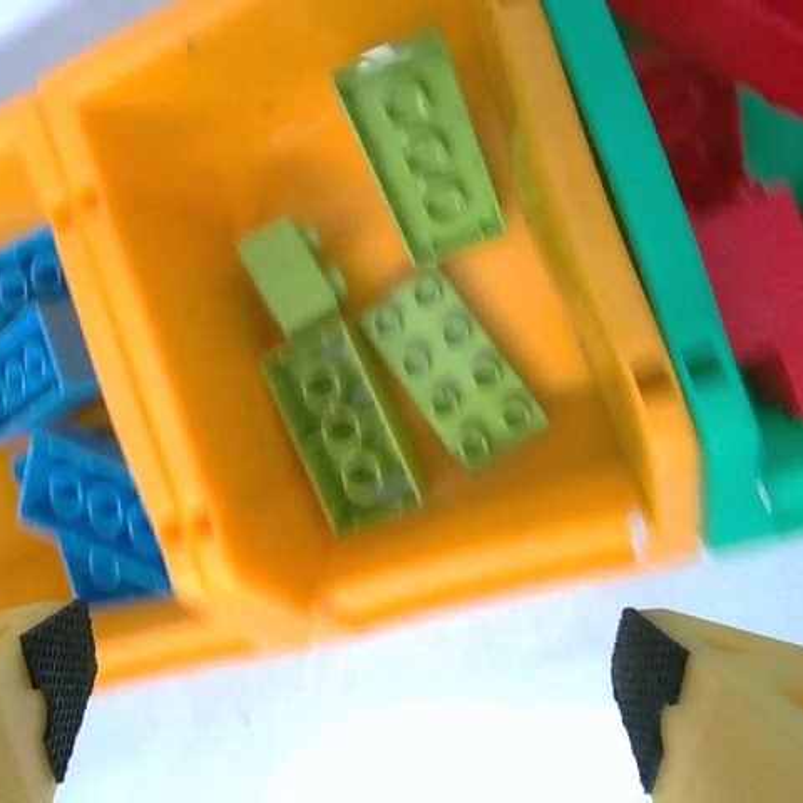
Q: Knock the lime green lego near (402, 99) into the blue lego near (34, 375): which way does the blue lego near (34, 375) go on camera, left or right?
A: left
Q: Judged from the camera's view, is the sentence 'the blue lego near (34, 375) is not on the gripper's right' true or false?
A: true
